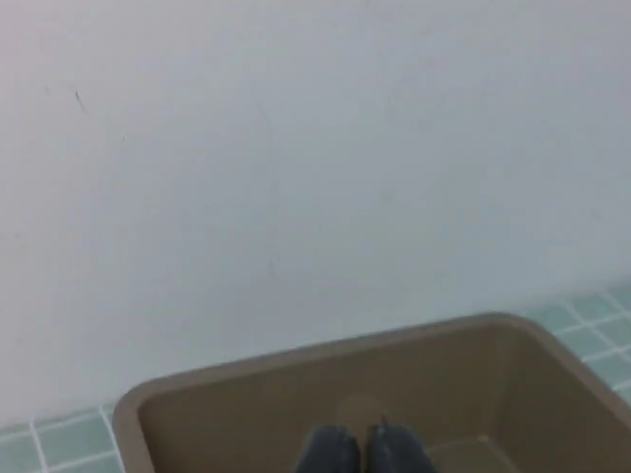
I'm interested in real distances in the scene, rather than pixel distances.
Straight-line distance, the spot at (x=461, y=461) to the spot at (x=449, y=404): 4.1 centimetres.
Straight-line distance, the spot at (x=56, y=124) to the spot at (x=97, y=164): 3.7 centimetres.
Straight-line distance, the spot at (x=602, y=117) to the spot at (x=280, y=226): 28.6 centimetres.
